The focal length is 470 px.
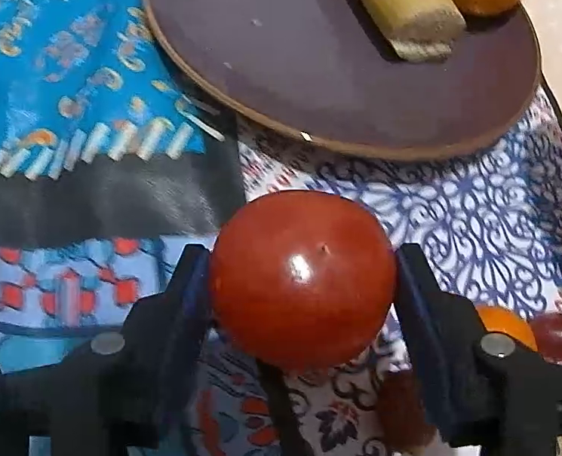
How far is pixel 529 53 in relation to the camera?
7.54 inches

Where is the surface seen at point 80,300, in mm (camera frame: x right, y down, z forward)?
(-63, 25, 137)

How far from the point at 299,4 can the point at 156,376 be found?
178 mm

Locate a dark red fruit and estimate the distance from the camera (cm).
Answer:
[561, 335], 14.7 cm

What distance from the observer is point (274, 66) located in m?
0.180

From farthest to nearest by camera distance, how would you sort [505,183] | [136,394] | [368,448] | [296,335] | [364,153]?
[505,183], [364,153], [368,448], [296,335], [136,394]

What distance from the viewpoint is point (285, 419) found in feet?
0.438

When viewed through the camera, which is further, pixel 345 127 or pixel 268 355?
pixel 345 127

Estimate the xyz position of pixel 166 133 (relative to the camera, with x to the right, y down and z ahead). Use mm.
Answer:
(-41, -32, 157)

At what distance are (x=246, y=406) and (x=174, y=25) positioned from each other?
0.140 metres

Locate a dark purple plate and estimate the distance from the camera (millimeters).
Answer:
[267,29], 187 millimeters

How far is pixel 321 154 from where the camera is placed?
17.4cm

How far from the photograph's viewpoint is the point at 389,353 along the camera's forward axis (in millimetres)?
150

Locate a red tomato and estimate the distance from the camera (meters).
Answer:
(302, 278), 0.100 meters

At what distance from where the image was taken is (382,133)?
17.2cm

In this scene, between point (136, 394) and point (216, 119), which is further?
point (216, 119)

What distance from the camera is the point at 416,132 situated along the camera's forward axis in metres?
0.175

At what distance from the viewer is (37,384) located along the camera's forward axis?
0.074m

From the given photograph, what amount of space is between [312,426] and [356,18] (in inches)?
6.83

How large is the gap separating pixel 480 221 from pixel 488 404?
118 millimetres
